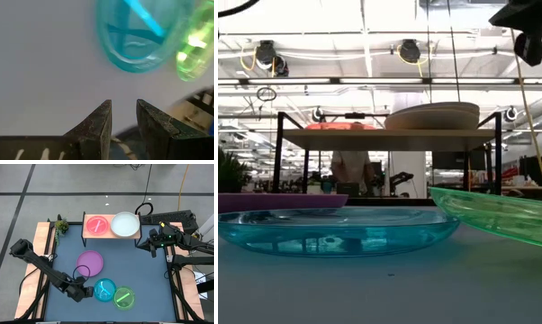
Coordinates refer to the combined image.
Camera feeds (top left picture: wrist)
### Of the two, the blue plate @ x=138, y=37 and pixel x=8, y=29, which one is farther back?
The farther one is the blue plate @ x=138, y=37.

### Check which of pixel x=40, y=27 and pixel x=201, y=67 is farther from the camera.
Pixel x=201, y=67 is deeper.

### Now find how far the blue plate @ x=138, y=37 is from pixel x=8, y=29. Report lengths in cm.
Around 14.1 centimetres, point to point.

